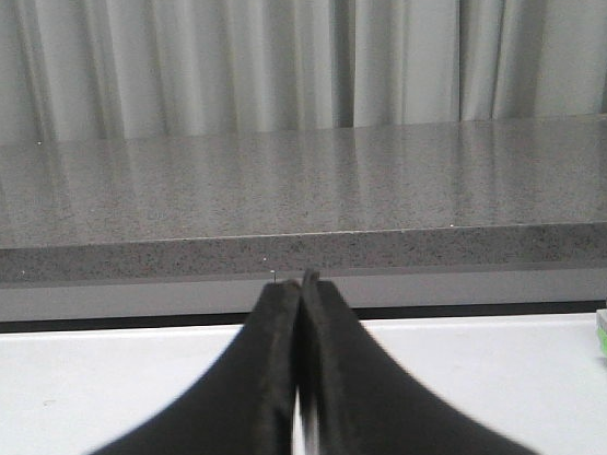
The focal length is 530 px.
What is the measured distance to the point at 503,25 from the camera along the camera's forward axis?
3.385 ft

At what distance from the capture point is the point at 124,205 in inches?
26.23

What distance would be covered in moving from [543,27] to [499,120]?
22.3 cm

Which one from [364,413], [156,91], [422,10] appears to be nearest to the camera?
[364,413]

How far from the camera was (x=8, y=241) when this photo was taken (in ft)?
1.844

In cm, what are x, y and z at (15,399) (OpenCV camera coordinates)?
(-24.6, 14.7, 47.0)

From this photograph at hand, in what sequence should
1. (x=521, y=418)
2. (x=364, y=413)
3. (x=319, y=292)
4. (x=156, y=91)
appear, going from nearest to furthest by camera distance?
(x=364, y=413) < (x=319, y=292) < (x=521, y=418) < (x=156, y=91)

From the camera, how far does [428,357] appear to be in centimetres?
49.0

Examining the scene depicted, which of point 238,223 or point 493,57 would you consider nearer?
point 238,223

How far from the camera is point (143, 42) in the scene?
3.543 ft

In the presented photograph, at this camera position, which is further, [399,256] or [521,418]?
[399,256]

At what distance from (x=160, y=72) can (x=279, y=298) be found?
1099 mm

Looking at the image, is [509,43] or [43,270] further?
[509,43]

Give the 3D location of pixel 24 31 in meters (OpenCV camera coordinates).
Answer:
(-0.576, -0.405, 1.086)

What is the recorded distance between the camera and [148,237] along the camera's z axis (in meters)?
0.546

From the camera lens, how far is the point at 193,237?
538mm

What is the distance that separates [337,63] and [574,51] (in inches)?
18.99

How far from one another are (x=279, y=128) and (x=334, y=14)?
0.837 ft

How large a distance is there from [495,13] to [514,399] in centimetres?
82.7

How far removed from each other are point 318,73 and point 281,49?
0.091 m

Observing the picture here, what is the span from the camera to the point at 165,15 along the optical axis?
1056 mm

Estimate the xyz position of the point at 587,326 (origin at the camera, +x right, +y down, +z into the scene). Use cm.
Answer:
(26.8, 9.3, 52.0)

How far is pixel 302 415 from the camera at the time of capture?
10.9 centimetres
